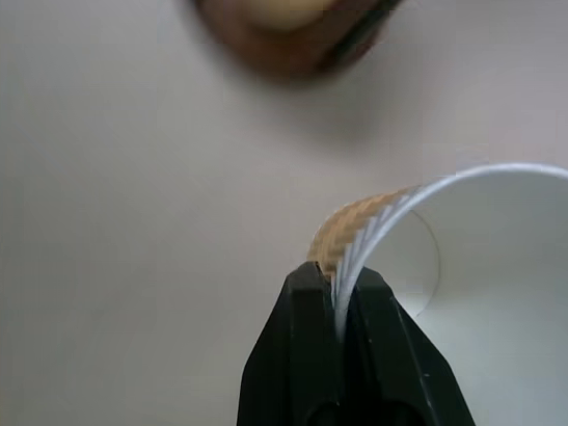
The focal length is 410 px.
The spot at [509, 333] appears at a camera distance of 111 millimetres.
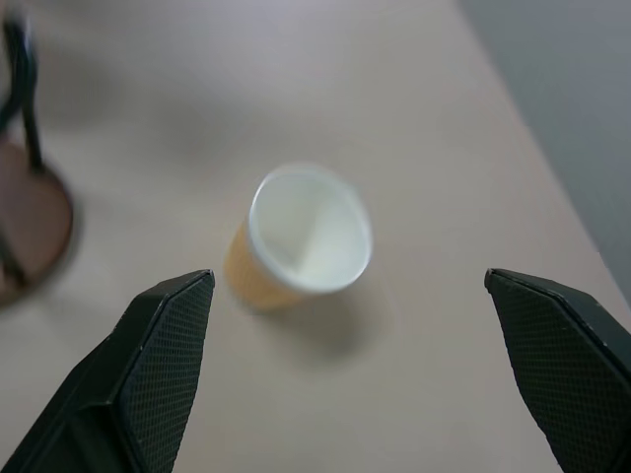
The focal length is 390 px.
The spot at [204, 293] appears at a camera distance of 96 millimetres.
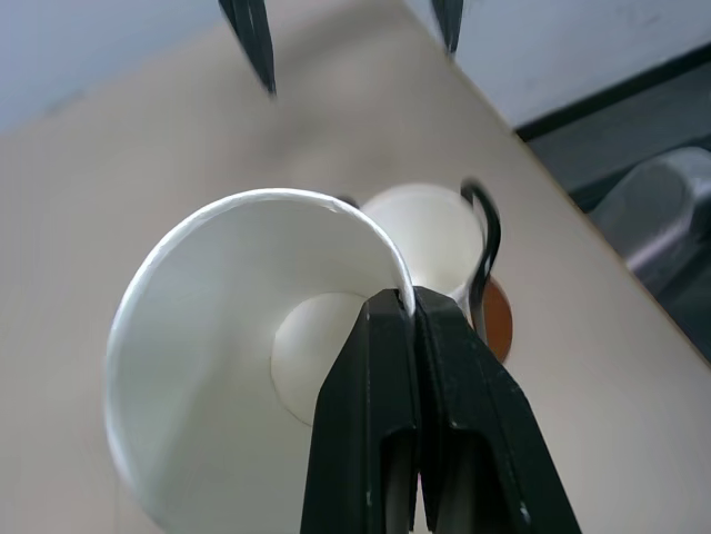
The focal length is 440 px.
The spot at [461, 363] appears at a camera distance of 67 millimetres.
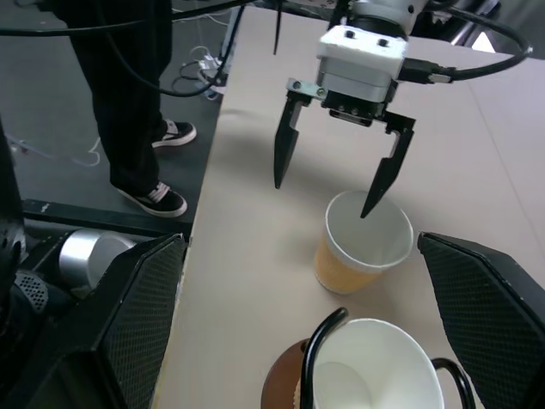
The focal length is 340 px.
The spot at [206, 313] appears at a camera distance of 297 millimetres.
